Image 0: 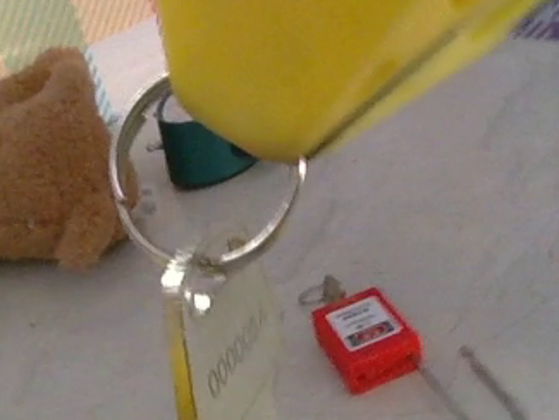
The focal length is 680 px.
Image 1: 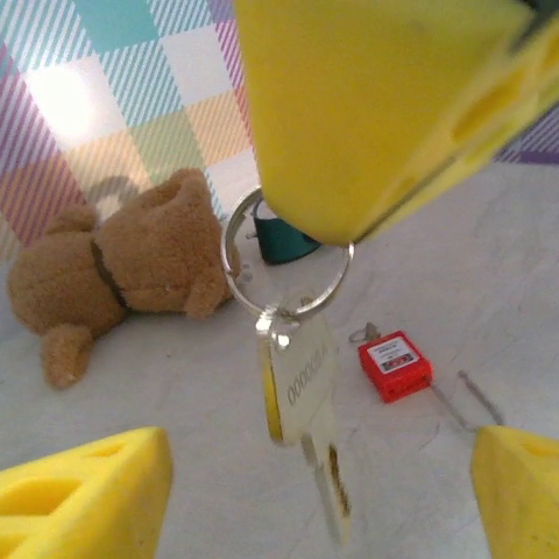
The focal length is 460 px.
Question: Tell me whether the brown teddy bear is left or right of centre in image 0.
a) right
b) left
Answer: b

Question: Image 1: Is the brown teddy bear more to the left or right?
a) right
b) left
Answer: b

